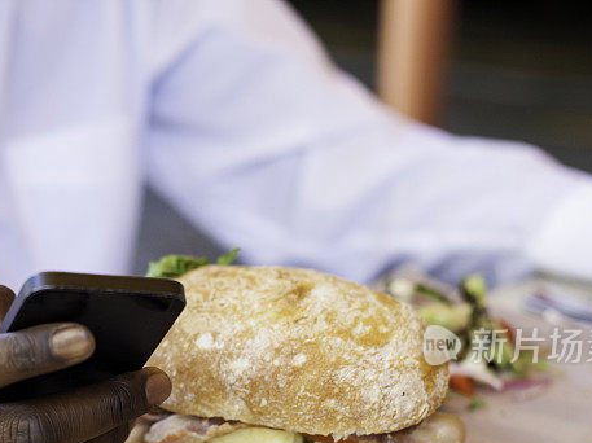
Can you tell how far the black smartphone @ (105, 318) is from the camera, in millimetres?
Maybe 597 millimetres.
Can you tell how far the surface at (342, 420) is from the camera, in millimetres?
Maybe 694 millimetres.
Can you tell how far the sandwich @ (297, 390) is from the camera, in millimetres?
Maybe 693 millimetres.
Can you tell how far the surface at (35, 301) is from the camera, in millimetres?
Maybe 575 millimetres.
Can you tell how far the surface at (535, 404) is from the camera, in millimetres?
Maybe 814 millimetres.
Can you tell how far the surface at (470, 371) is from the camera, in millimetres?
Maybe 819 millimetres.
